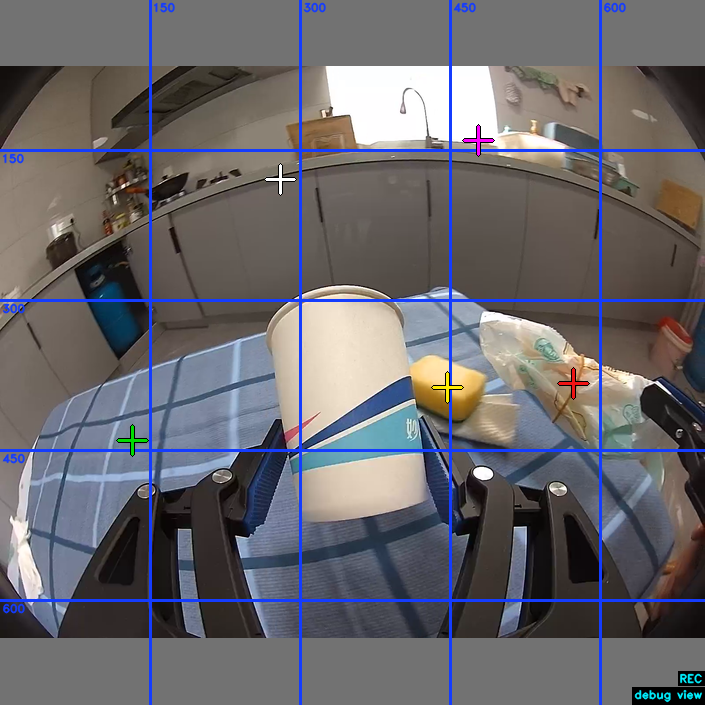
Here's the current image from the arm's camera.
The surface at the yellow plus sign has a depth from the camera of 8.4 in.
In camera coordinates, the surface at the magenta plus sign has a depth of 41.3 in.
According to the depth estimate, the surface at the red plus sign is 4.6 in from the camera.
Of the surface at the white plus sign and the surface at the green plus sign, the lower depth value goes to the surface at the green plus sign.
